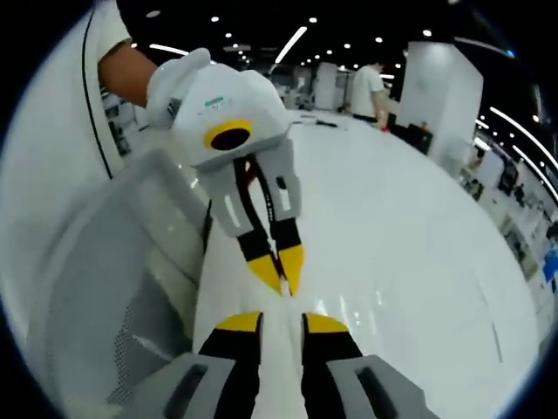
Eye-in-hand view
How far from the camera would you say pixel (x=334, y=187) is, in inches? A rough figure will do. Approx. 17 in.
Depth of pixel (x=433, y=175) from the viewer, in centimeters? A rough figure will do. Approx. 64 cm.
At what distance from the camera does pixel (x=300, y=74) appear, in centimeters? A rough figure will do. Approx. 389 cm.
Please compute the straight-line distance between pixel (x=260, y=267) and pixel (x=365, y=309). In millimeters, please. Approx. 173 mm.
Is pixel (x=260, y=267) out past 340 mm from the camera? Nope.
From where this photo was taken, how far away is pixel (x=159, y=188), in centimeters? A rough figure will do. Approx. 26 cm.
